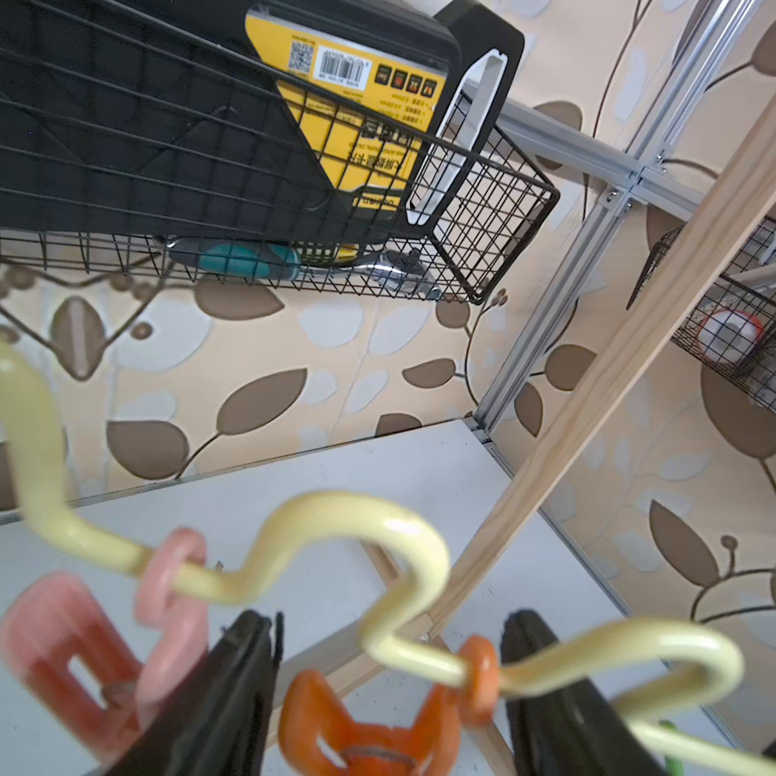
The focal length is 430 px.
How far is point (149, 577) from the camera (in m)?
0.08
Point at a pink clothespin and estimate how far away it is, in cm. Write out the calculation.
Pixel: (27, 642)
Endpoints: (42, 703), (204, 540)
Size in pixels = √((204 - 42)² + (703 - 540)²) = 230 px
Physical size ≈ 4.6 cm
Distance from the camera = focal length · physical size / size in pixels = 430 · 4.6 / 230 = 8.6 cm
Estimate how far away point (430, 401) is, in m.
0.69
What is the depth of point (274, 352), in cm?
46.4
